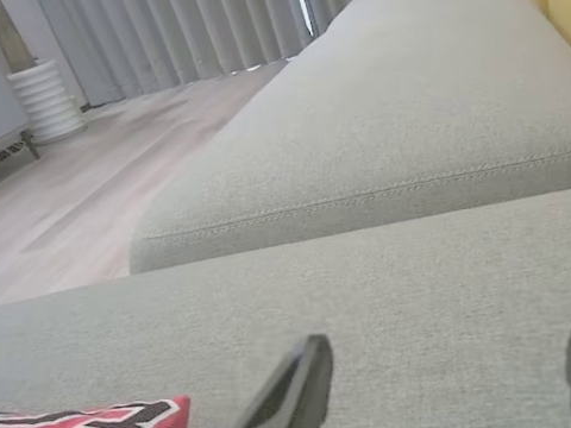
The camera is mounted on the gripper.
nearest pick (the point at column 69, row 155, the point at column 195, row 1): the point at column 69, row 155
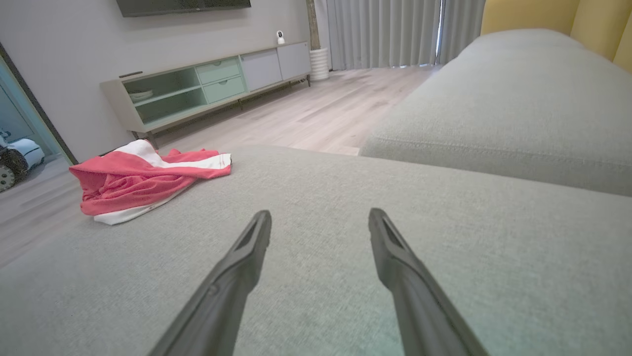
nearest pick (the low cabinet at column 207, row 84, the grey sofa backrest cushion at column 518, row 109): the grey sofa backrest cushion
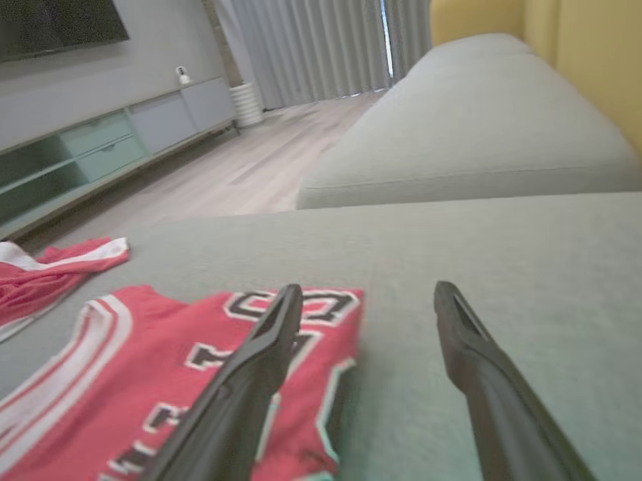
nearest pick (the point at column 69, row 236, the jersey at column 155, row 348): the jersey at column 155, row 348
